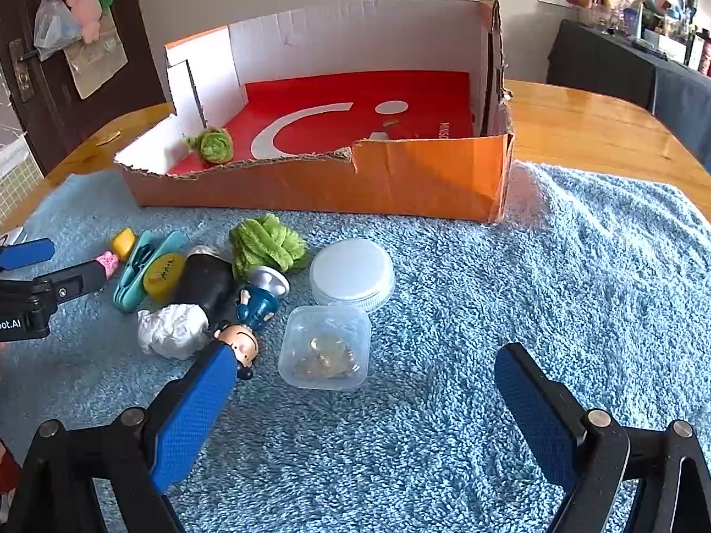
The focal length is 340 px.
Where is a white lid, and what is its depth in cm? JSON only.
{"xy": [353, 272], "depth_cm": 15.1}
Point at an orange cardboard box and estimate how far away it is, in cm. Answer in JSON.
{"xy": [411, 181], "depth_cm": 16.3}
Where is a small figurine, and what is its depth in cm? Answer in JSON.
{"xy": [251, 319], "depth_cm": 13.6}
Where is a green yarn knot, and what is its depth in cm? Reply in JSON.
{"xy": [268, 245], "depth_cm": 15.4}
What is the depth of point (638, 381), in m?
0.101
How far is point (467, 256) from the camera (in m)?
0.164
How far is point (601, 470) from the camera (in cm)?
4.5
